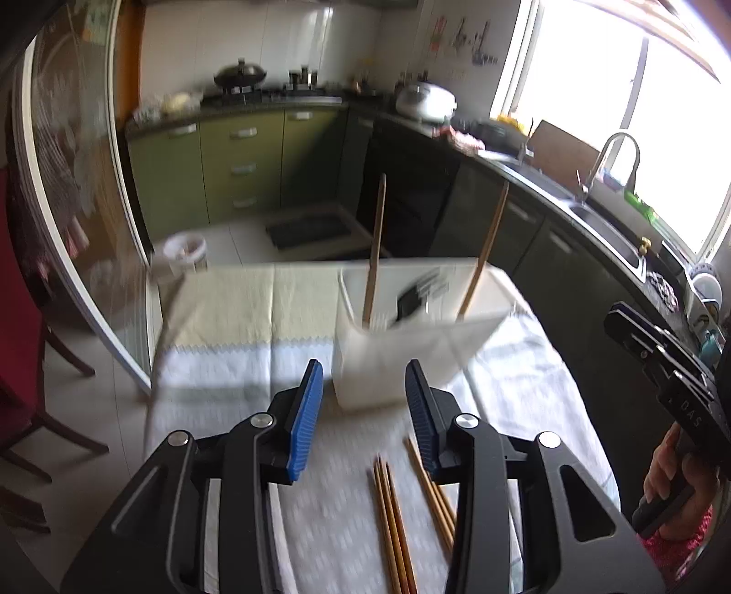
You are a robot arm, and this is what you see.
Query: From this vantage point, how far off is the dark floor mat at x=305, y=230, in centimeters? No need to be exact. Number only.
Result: 171
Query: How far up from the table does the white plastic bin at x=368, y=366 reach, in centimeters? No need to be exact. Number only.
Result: 16
